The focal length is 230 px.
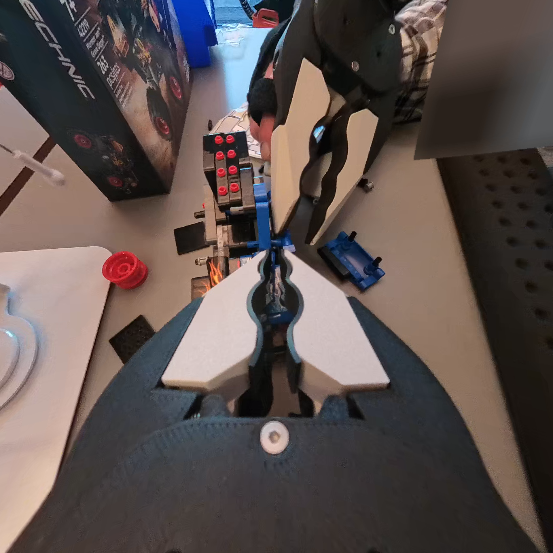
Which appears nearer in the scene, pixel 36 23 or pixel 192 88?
pixel 36 23

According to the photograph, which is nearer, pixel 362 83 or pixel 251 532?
pixel 251 532

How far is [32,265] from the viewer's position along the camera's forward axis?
0.232m

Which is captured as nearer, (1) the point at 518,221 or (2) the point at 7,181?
(1) the point at 518,221

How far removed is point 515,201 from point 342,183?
0.628ft

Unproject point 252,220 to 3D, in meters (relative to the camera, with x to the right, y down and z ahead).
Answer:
(-0.016, -0.038, 0.159)

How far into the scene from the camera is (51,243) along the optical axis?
24.7 centimetres

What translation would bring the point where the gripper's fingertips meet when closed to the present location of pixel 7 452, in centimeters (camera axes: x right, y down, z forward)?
(-19.1, 14.1, 1.3)

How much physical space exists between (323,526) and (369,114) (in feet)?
0.683

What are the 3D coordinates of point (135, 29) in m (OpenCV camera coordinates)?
(-0.131, -0.230, 0.216)

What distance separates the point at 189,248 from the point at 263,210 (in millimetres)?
121

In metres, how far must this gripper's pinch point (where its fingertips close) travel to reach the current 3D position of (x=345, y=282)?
0.093

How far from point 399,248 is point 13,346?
0.348 meters

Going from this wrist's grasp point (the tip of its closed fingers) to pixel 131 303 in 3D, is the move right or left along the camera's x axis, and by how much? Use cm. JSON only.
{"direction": "left", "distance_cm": 13.4}

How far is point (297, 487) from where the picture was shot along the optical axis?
0.042 metres

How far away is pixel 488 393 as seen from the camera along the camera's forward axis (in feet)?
0.565

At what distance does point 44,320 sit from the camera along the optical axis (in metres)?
0.206

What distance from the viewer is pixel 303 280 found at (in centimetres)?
10.4

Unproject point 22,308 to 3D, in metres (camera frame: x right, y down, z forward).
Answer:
(-0.233, 0.029, 0.212)

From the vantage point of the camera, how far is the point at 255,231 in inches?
6.26

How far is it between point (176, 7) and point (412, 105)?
349 millimetres

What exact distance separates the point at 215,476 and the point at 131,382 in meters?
0.036

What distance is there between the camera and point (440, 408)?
58mm

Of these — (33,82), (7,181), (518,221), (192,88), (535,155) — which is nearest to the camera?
(33,82)

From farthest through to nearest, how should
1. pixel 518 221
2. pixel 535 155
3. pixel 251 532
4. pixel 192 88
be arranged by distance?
pixel 192 88 > pixel 535 155 > pixel 518 221 > pixel 251 532

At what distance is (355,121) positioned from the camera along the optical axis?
0.160m

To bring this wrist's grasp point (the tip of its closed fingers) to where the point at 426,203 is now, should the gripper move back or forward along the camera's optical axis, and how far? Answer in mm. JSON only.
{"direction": "forward", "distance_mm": 100}
